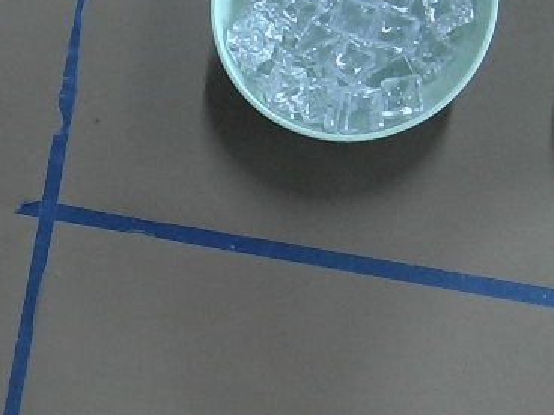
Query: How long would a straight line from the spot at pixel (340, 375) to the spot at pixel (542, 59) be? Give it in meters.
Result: Approximately 0.204 m
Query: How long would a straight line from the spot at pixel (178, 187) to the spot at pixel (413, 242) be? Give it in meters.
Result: Approximately 0.136 m
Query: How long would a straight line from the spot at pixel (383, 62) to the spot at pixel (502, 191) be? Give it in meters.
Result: Approximately 0.099 m
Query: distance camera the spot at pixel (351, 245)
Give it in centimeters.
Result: Approximately 39.6 cm
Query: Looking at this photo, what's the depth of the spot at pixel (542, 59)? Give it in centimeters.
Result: Approximately 39.7 cm
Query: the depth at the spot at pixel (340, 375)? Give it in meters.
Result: Approximately 0.392 m
